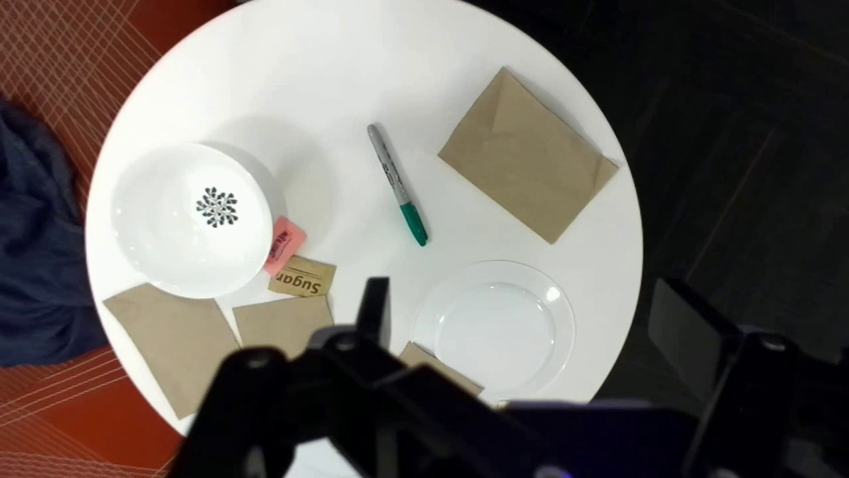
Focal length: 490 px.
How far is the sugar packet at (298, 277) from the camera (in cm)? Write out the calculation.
Physical span ≈ 5.7 cm
Endpoints: (279, 272), (330, 285)
Apparent span = sqrt((330 - 279)^2 + (285 - 272)^2) = 53 px
Depth = focal length * physical span / apparent span = 490 * 5.7 / 53 = 52.7 cm
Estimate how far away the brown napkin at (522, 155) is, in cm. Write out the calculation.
Physical span ≈ 16.3 cm
Endpoints: (469, 109), (583, 208)
Apparent span = sqrt((583 - 469)^2 + (208 - 109)^2) = 151 px
Depth = focal length * physical span / apparent span = 490 * 16.3 / 151 = 52.9 cm
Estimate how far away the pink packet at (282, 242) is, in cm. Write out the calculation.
Physical span ≈ 6.0 cm
Endpoints: (263, 269), (295, 224)
Apparent span = sqrt((295 - 263)^2 + (269 - 224)^2) = 55 px
Depth = focal length * physical span / apparent span = 490 * 6.0 / 55 = 53.5 cm
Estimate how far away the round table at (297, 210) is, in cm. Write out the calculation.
Physical span ≈ 58.4 cm
Endpoints: (86, 227), (633, 184)
Apparent span = sqrt((633 - 86)^2 + (227 - 184)^2) = 549 px
Depth = focal length * physical span / apparent span = 490 * 58.4 / 549 = 52.1 cm
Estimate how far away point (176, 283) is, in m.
0.47
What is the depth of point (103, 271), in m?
0.53
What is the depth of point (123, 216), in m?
0.46
